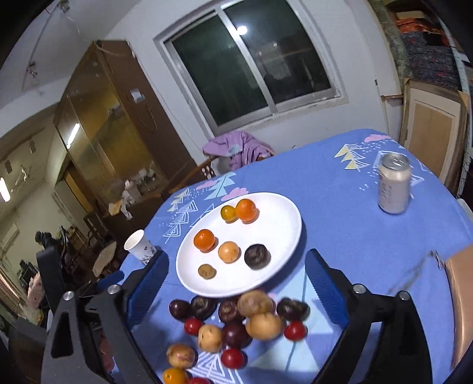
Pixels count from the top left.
1. So which is further, the paper cup near (139, 247) or the dark plum near (257, 255)?
[1] the paper cup
[2] the dark plum
1
2. Can the hand, opened 2 cm, get around the dark plum near (257, 255)?
[1] No
[2] Yes
1
3. i need the depth for the white plate near (284, 224)
[1] 33 cm
[2] 63 cm
1
